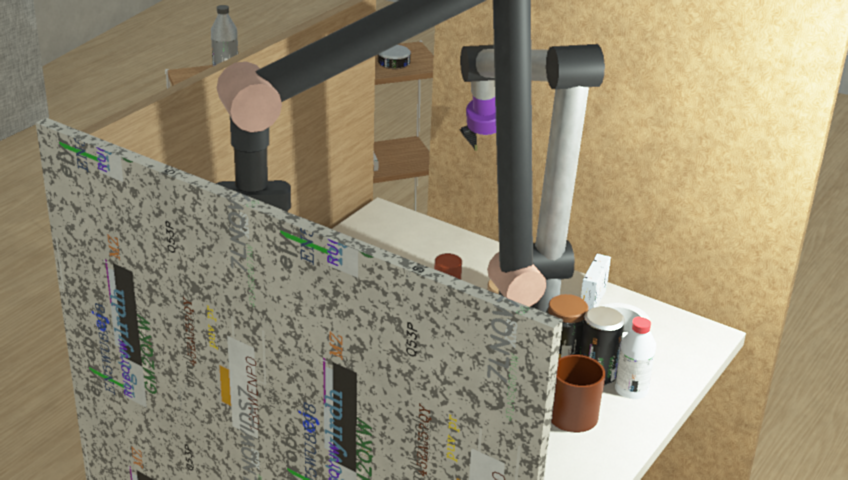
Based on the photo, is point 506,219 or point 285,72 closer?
point 285,72

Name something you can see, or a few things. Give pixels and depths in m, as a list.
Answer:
- can (603, 338): 2.056 m
- bottle (636, 360): 2.043 m

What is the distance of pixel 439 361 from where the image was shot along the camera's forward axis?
1.521 meters

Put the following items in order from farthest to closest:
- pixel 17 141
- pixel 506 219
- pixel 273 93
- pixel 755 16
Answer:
pixel 17 141 → pixel 755 16 → pixel 506 219 → pixel 273 93

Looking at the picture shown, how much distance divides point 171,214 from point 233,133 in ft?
0.450

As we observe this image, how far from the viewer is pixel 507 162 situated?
189.4cm

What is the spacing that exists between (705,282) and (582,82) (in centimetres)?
72.6

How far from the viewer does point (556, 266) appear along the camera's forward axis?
2.164m

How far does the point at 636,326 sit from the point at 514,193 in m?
0.311

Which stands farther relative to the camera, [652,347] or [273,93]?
[652,347]

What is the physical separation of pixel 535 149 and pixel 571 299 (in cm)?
55.8

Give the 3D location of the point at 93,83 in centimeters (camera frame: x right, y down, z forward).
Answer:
(-133.8, -63.3, 510.8)

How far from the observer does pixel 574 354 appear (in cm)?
213.1

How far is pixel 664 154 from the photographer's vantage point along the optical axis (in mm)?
2442

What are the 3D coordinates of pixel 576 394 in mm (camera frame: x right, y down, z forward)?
(238, 241, 1967)

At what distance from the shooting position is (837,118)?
199.69 inches

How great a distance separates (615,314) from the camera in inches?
81.79

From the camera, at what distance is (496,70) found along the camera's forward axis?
182.2 centimetres
